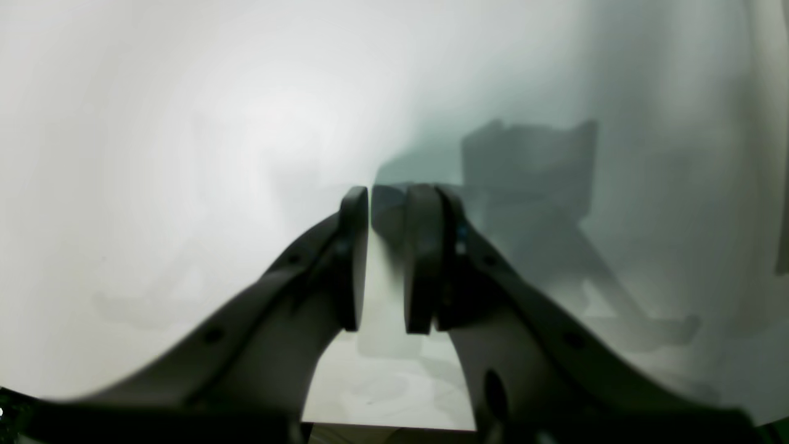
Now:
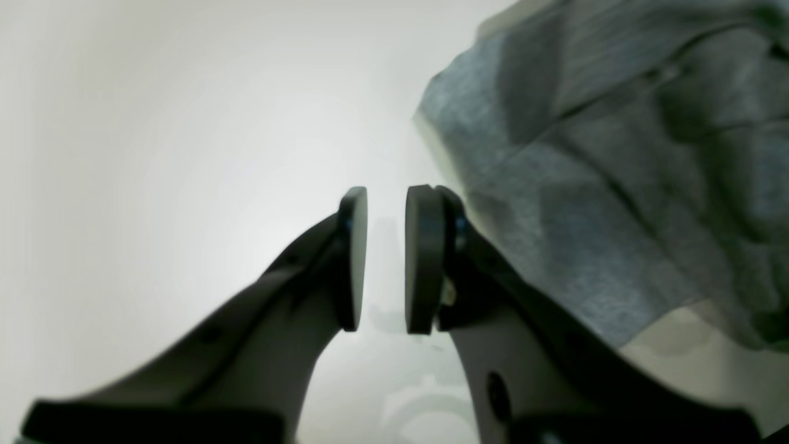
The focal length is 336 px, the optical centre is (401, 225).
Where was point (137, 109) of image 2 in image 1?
out of view
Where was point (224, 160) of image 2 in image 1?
out of view
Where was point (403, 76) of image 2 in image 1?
out of view
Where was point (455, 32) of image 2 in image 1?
out of view
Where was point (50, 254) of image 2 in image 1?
out of view
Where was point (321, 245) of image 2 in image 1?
on the gripper
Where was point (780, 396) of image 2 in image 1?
out of view
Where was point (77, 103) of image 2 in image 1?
out of view
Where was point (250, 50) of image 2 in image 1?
out of view
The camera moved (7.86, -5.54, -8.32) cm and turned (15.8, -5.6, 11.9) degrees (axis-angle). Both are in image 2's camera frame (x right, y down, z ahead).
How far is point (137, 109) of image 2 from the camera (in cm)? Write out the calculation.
Same point in image 1: out of view, so can't triangulate
Depth by eye ≈ 20.1 cm
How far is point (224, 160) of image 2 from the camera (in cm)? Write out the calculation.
Same point in image 1: out of view, so can't triangulate
Depth by eye ≈ 20.5 cm
